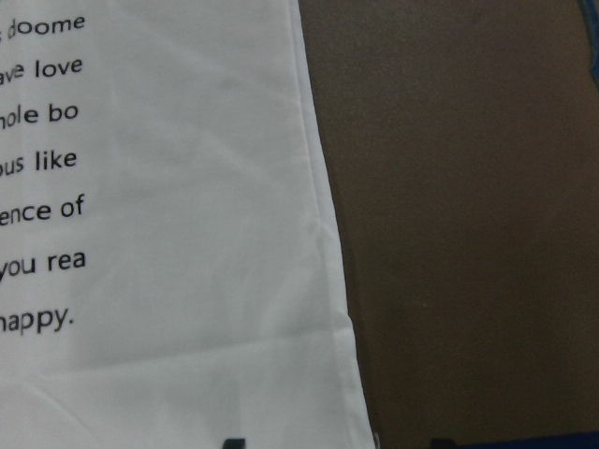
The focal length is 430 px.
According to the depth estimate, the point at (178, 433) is 6.4 inches from the camera.
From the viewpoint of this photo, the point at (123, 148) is 7.4 inches away.
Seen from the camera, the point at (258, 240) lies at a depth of 6.8 inches.
